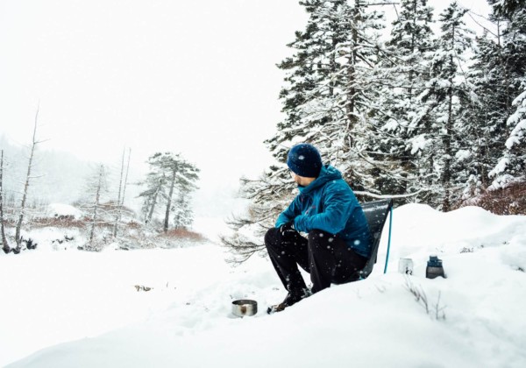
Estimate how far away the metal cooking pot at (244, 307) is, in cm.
343.8
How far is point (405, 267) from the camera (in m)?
2.896
